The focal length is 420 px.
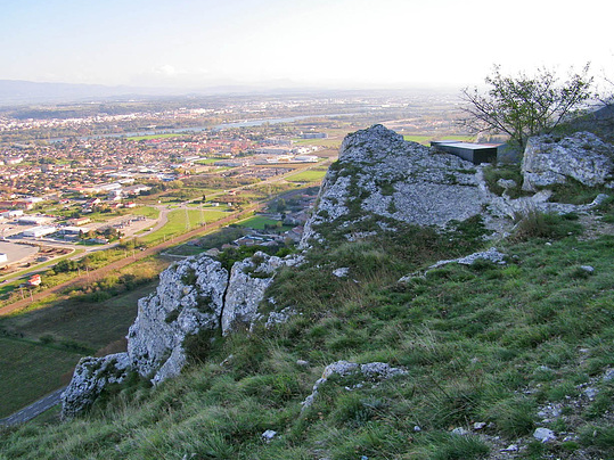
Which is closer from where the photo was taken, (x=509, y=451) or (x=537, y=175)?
(x=509, y=451)

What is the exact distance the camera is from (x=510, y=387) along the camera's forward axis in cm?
448

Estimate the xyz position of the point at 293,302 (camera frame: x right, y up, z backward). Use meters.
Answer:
(-0.32, -1.67, -9.65)

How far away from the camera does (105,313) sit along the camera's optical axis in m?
30.7

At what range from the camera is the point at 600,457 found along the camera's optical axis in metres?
3.15

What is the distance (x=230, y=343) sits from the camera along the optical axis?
372 inches

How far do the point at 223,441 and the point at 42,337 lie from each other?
27962mm

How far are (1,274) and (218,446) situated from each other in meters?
44.5

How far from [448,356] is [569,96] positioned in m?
18.5

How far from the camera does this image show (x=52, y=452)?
6737 millimetres

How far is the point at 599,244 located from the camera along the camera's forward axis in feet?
30.5

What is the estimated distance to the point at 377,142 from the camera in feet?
73.4

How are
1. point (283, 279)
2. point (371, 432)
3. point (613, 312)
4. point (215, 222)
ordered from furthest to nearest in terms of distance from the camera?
point (215, 222) > point (283, 279) > point (613, 312) > point (371, 432)

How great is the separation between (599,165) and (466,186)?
472 cm

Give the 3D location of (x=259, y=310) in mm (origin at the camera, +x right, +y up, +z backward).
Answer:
(-1146, -1922, -10015)

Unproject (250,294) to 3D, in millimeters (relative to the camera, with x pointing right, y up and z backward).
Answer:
(-1504, -1699, -11044)

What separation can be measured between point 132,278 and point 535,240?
3366cm

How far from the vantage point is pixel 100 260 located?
4138cm

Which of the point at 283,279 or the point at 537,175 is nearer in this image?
the point at 283,279

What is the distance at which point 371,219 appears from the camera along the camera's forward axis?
15505 millimetres

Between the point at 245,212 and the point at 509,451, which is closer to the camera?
the point at 509,451

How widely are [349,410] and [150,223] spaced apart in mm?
53067

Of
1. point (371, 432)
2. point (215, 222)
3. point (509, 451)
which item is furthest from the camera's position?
point (215, 222)
